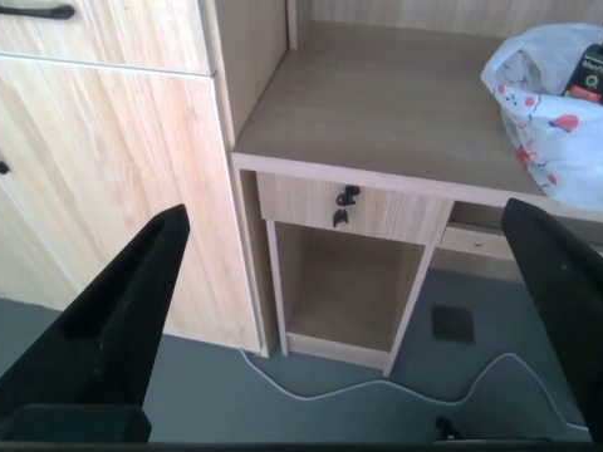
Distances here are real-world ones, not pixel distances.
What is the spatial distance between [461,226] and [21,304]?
1.07 meters

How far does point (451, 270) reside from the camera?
1120mm

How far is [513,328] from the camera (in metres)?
1.02

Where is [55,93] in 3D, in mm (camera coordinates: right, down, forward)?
(-304, -164, 519)

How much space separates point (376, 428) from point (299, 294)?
332mm

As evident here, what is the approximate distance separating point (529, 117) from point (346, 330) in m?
0.59

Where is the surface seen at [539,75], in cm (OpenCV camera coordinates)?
(33.8, -21.3, 58.9)

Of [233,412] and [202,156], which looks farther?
[233,412]

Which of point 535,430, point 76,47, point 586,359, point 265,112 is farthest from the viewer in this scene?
point 535,430

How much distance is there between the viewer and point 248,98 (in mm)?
567

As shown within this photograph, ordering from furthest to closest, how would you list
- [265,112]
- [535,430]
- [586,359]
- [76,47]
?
[535,430], [265,112], [76,47], [586,359]

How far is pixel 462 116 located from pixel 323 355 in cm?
62.4

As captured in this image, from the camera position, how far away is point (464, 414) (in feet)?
2.94

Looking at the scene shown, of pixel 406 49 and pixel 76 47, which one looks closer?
pixel 76 47

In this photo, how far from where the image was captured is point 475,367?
960 millimetres

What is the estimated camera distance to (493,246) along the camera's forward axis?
0.58m

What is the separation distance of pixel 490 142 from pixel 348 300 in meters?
0.52

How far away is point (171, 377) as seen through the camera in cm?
95.4

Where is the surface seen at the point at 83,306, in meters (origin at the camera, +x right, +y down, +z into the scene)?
(-0.047, 0.017, 0.089)

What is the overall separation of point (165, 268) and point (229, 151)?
0.45 metres

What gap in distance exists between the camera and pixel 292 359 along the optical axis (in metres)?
0.98

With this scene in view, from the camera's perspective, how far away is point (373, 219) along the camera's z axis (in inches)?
22.97

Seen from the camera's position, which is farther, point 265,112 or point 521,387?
point 521,387
